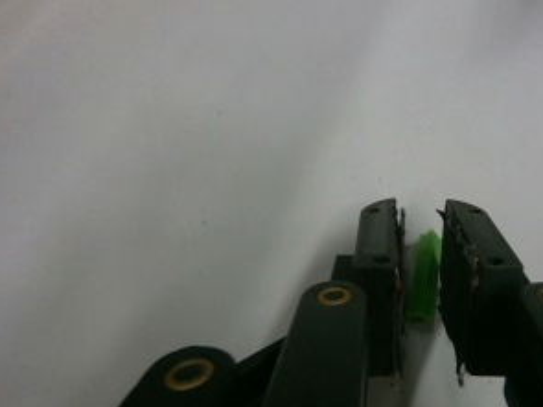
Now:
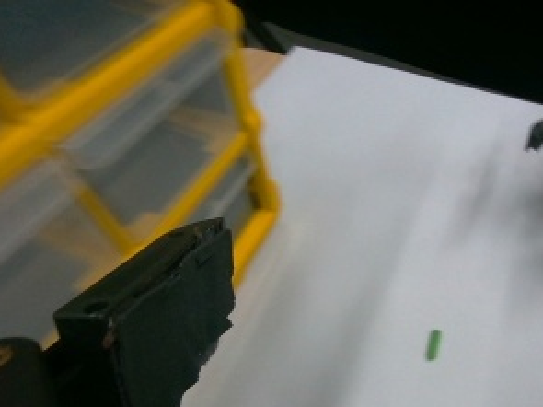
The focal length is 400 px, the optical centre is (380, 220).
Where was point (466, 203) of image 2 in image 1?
out of view
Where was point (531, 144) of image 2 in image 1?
out of view
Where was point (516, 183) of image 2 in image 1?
out of view
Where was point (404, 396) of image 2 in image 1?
out of view
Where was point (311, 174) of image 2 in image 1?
out of view
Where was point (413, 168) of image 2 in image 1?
out of view
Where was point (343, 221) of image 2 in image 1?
out of view
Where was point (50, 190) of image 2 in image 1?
out of view
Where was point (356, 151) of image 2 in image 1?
out of view
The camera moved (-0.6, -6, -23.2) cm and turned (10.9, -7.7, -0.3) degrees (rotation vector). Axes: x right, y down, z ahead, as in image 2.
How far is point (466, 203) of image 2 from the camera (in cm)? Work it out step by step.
In image 1: out of view, so can't triangulate
Depth by eye ≈ 42.7 cm
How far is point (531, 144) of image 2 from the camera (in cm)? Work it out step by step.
In image 1: out of view, so can't triangulate
Depth by eye ≈ 34.2 cm
